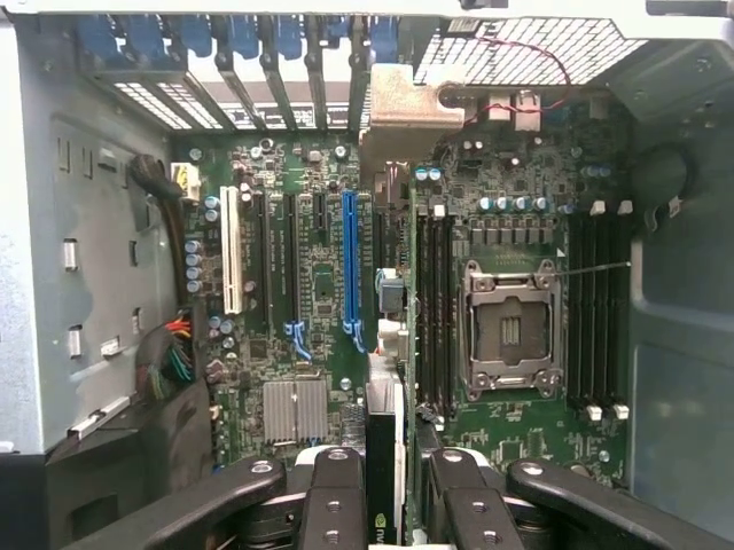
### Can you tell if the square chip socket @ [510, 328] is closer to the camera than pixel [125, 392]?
no

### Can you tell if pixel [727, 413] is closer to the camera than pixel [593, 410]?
yes

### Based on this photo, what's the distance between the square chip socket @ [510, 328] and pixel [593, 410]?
about 0.082 m

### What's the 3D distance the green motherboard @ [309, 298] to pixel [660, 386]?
about 0.250 m

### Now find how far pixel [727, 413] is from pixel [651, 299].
about 0.088 m

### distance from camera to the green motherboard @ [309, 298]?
about 0.321 m

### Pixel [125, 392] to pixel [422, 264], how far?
about 0.201 m

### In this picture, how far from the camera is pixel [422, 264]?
about 0.322 m

